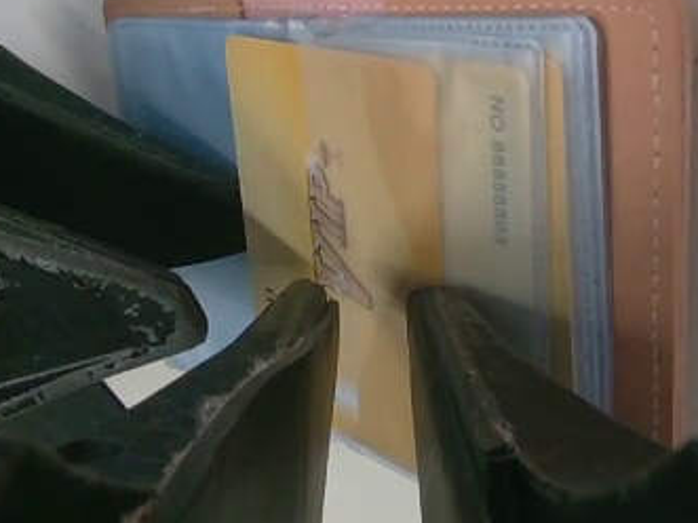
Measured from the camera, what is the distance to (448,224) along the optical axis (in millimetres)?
140

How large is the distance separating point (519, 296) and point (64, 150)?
0.106 m

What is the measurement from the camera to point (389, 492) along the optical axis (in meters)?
0.192

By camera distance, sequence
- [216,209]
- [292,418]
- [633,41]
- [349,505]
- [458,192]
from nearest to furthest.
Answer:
[292,418] → [633,41] → [458,192] → [216,209] → [349,505]

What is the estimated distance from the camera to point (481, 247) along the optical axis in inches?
5.41

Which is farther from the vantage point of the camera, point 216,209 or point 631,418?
point 216,209

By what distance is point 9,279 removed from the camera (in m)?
0.152

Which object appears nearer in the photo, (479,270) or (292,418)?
(292,418)

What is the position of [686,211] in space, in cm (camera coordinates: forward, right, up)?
(11.4, 4.7, 0.7)

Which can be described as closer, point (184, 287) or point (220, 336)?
point (184, 287)

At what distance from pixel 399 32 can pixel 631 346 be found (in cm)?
6.2

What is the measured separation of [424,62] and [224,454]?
0.079 metres

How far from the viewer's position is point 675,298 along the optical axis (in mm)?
118

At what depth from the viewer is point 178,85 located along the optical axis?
0.629 feet

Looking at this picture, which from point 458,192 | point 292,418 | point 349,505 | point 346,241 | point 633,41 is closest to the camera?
point 292,418

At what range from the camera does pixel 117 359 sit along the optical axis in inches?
6.26

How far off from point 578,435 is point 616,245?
0.049 metres

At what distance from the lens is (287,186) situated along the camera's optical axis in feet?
0.548

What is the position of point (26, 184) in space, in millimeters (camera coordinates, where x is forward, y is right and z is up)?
(189, -73, 18)

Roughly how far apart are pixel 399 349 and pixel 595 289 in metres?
0.048

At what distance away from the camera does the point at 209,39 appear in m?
0.176

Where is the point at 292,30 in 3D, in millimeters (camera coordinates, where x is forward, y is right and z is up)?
(154, -11, 44)

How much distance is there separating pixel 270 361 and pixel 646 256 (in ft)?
0.185
